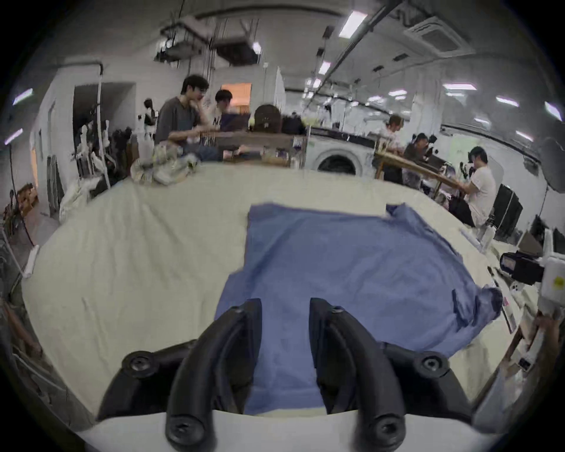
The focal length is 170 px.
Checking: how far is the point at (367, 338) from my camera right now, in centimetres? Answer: 5.7 cm.
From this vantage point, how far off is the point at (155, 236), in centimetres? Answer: 31.8 cm.
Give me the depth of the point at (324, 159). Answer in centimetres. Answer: 129.4 cm.
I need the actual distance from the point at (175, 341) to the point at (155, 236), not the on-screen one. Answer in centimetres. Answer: 25.8 cm.
